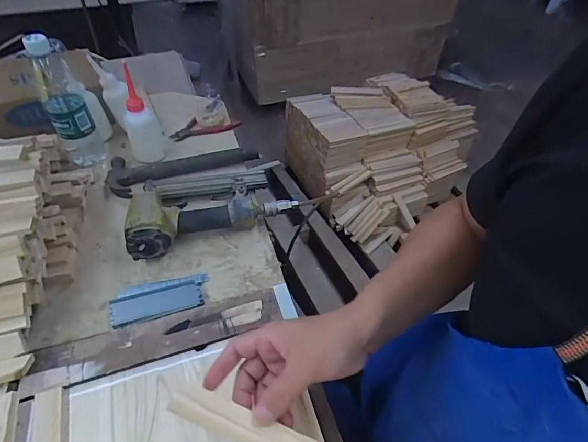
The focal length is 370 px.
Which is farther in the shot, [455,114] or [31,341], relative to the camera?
[455,114]

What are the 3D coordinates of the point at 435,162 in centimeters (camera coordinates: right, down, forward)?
(52.9, -21.8, 138.4)

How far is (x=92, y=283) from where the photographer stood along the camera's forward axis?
1.765 feet

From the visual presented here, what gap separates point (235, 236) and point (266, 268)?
0.082 metres

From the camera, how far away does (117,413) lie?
1.360ft

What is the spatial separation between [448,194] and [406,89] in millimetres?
448

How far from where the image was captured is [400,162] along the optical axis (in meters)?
1.422

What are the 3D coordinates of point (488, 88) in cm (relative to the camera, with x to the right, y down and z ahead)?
(116.5, -79.3, 221.5)

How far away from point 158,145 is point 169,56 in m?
0.441

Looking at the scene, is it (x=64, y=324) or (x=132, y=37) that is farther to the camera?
(x=132, y=37)

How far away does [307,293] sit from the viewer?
1.197m

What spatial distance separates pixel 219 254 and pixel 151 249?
99 millimetres

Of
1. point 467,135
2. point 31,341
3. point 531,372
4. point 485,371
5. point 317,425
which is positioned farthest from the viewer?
point 467,135

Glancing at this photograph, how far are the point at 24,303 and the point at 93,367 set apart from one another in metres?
0.114

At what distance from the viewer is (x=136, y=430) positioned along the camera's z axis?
40.3 cm

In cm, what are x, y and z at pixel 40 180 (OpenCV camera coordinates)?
(-35.9, -5.7, 52.4)

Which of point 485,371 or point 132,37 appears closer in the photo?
point 485,371

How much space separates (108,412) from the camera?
0.415 metres

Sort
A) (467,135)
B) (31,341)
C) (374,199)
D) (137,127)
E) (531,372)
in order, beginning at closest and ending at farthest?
1. (531,372)
2. (31,341)
3. (137,127)
4. (374,199)
5. (467,135)

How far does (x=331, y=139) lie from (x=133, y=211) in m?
0.871

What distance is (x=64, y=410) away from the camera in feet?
1.342

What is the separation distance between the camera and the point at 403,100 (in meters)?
1.391

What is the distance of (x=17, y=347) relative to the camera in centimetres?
43.8
